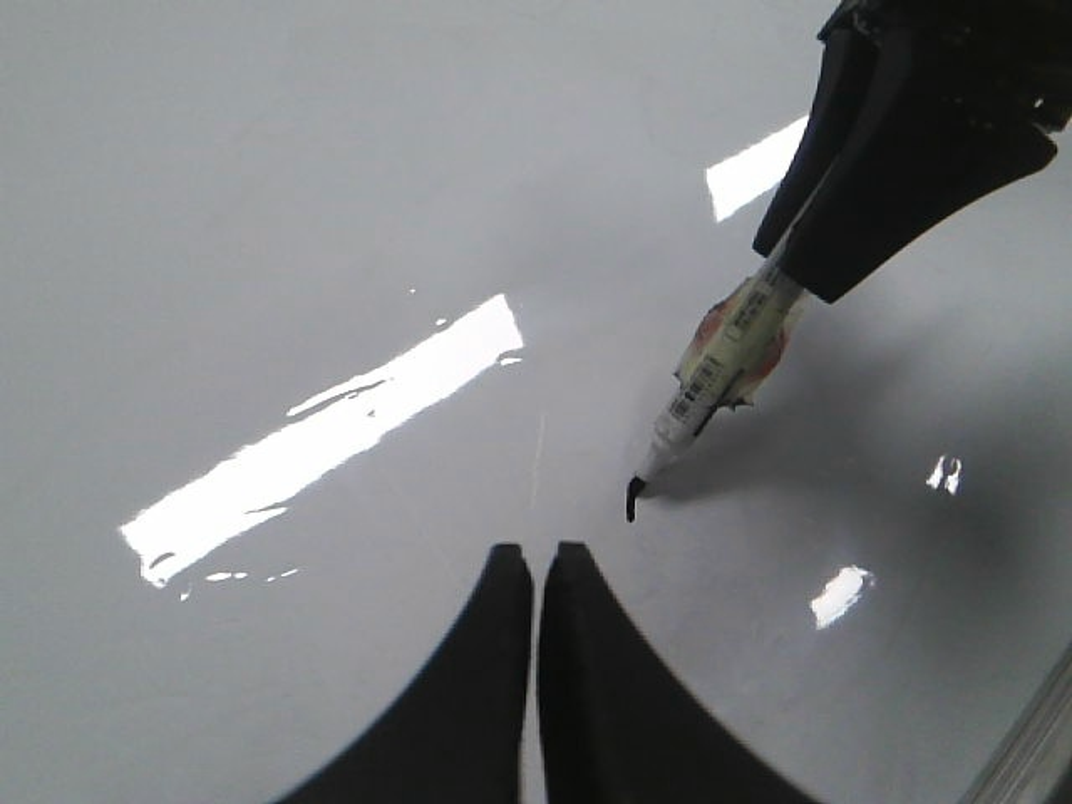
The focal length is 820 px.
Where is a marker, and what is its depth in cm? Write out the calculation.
Pixel: (739, 342)
Edges: (627, 520), (782, 273)
Size in the image = sqrt((782 - 627)^2 + (520 - 273)^2) = 292 px
Actual size: about 9.5 cm
Depth = focal length * actual size / size in the image = 820 * 9.5 / 292 = 26.7 cm
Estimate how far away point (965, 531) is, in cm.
30.0
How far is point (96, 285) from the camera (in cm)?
27.2
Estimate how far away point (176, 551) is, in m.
0.237
